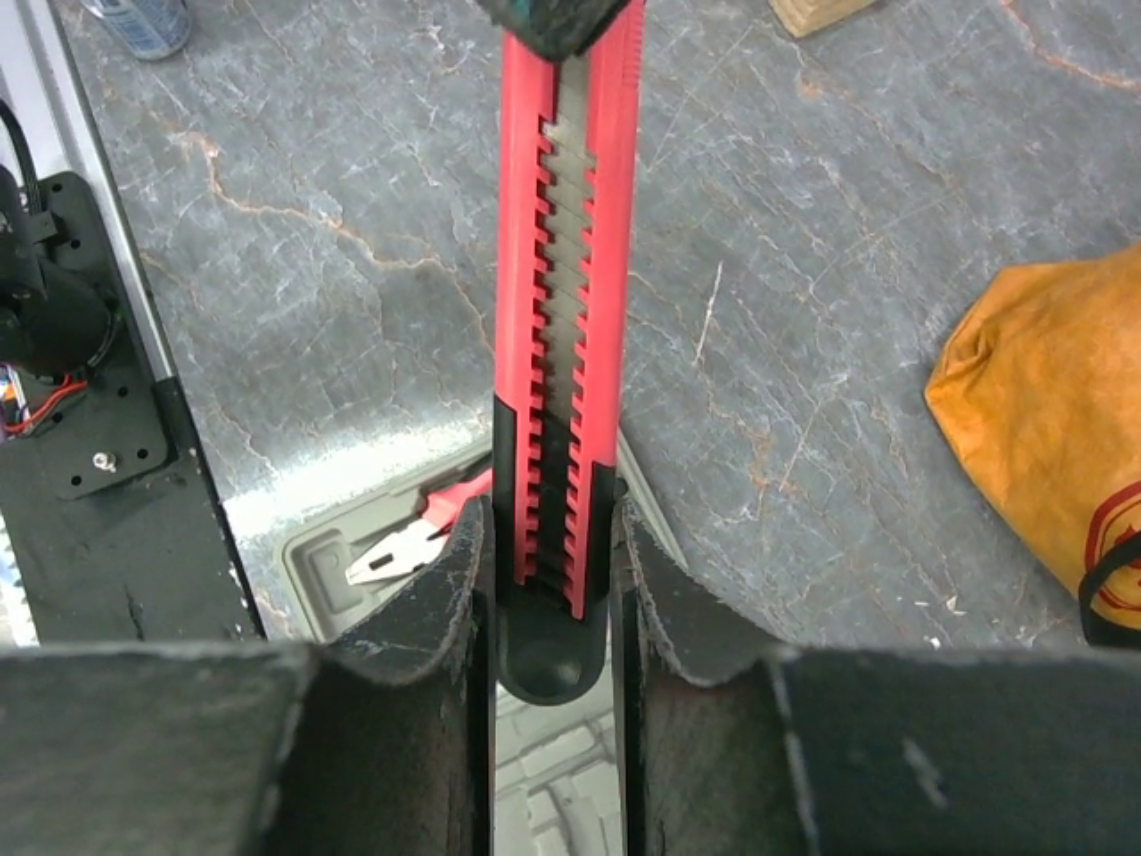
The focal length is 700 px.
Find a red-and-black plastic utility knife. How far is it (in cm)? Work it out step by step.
Location: (567, 132)
Edge pixels: (496, 346), (621, 353)
Size in pixels = √((621 - 496)² + (353 - 346)²) = 125 px
True size ≈ 2.3 cm
Depth = focal length · true size / size in pixels = 700 · 2.3 / 125 = 12.9 cm
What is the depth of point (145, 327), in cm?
42.5
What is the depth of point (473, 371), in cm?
42.1
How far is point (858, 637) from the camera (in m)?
0.397
